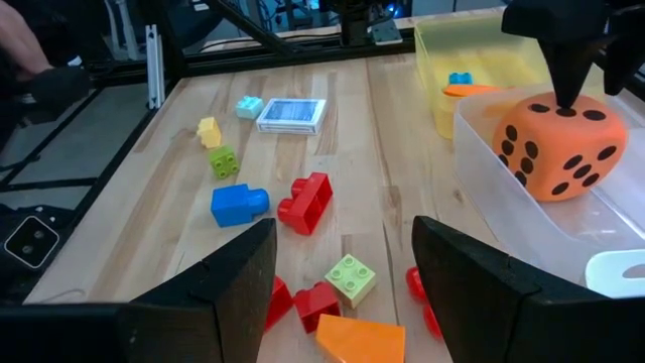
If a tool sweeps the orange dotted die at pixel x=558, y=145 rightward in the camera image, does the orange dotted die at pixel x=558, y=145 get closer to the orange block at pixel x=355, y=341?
no
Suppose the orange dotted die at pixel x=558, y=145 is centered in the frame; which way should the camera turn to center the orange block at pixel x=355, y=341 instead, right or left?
left
